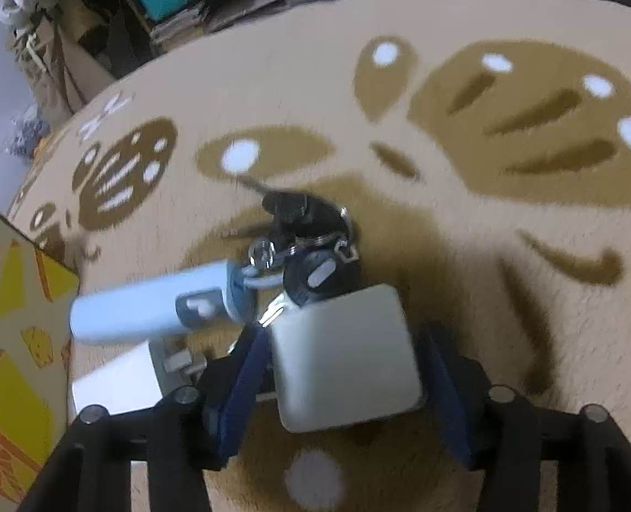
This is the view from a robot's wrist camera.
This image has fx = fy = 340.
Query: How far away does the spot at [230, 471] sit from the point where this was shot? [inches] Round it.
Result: The camera is 5in from the spot at [230, 471].
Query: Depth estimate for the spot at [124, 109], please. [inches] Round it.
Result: Close to 13in.
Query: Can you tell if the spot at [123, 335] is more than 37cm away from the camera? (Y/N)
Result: N
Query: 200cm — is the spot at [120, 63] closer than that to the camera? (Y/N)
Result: Y
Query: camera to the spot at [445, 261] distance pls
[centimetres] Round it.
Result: 13cm or so.
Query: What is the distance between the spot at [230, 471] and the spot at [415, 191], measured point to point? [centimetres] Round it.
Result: Just about 15cm.
